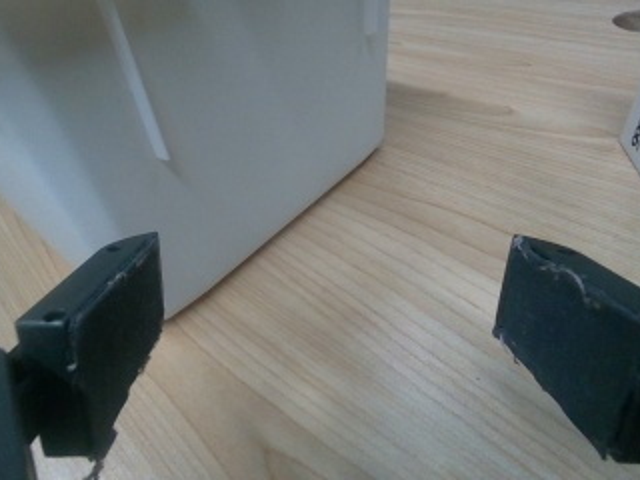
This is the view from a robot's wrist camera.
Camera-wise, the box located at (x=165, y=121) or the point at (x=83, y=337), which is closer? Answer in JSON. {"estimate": "point at (x=83, y=337)"}
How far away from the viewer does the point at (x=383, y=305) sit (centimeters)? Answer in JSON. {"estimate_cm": 16.4}
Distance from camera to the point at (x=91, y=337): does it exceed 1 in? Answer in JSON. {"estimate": true}
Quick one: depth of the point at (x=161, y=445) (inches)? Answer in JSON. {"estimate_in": 5.2}
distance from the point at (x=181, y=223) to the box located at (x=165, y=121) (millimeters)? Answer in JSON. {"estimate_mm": 37}
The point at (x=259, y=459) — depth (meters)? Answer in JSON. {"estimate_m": 0.127}
